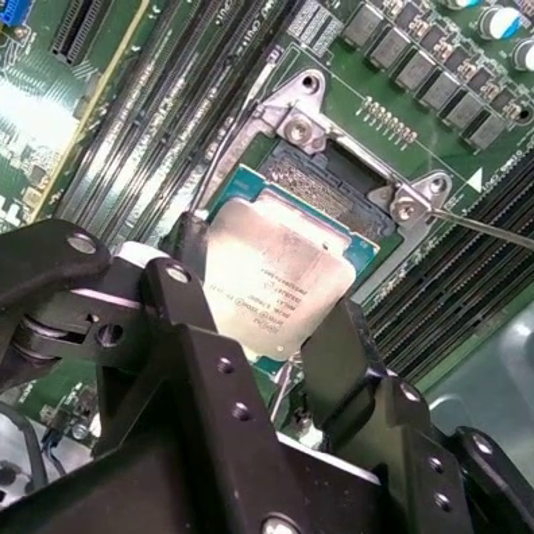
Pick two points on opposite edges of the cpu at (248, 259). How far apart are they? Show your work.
Real size ≈ 4.3 cm
Endpoints: (205, 233), (330, 310)
Size in the image = √((330 - 205)² + (310 - 233)²) = 147 px
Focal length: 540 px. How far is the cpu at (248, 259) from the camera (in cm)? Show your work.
Distance = focal length × real size / size in the image = 540 × 4.3 / 147 = 15.8 cm
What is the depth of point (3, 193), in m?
0.194
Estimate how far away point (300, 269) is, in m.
0.149
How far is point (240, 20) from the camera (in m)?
0.159
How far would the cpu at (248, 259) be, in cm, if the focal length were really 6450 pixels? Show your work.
Distance = focal length × real size / size in the image = 6450 × 4.3 / 147 = 188.7 cm
